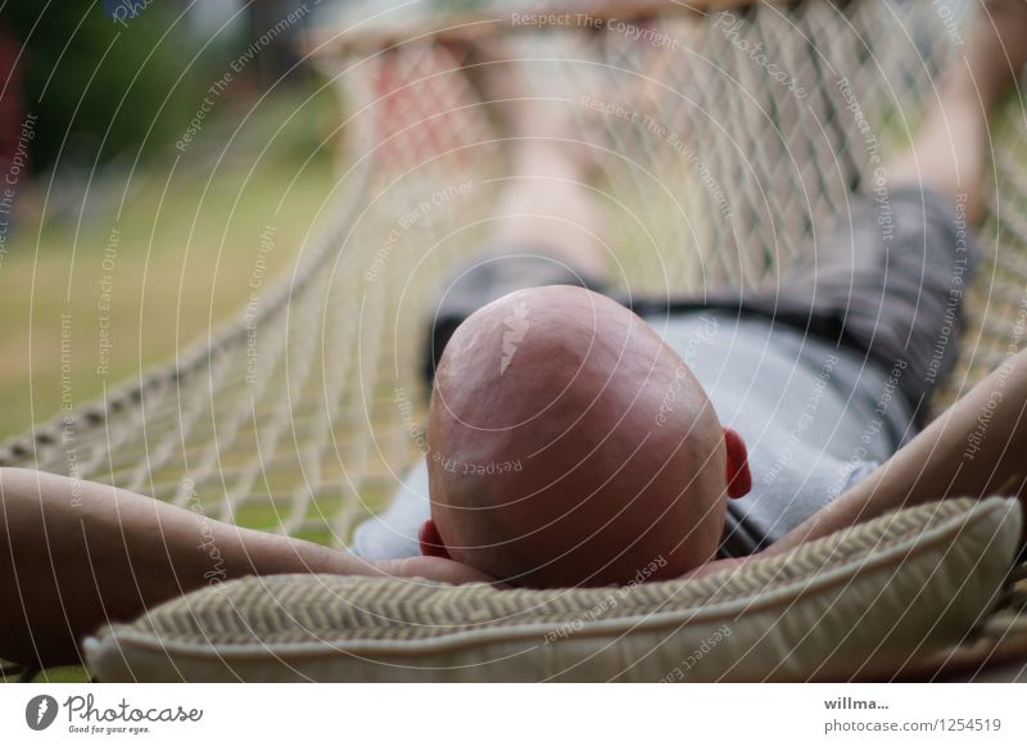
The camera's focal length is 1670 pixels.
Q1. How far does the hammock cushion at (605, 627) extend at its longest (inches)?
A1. roughly 20.5in

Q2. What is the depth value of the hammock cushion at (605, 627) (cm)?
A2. roughly 95.3cm

